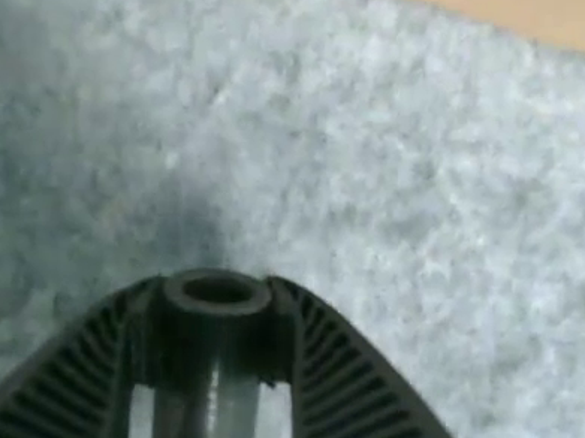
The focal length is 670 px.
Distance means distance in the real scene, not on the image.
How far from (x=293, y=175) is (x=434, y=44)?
0.161 feet

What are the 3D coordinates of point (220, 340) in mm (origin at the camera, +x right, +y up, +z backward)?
(-12, -20, -110)

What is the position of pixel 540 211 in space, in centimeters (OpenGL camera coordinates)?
(5.8, 0.2, -16.2)

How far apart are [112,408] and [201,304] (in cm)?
2.4

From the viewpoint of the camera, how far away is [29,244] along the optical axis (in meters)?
0.15

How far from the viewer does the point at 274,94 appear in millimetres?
162

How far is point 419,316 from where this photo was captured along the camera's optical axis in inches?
6.10

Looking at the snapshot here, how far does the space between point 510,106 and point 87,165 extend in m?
0.10

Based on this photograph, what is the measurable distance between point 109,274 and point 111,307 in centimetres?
3.9

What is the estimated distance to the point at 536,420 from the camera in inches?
6.02

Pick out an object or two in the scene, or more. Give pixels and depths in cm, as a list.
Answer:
- black sleeve (202,410): 11.4 cm

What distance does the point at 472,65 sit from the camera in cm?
16.7

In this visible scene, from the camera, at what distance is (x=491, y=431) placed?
5.97 inches

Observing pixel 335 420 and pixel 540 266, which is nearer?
pixel 335 420

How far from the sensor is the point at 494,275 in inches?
6.23

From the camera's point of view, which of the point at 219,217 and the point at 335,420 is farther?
the point at 219,217

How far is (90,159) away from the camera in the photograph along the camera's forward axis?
0.508ft
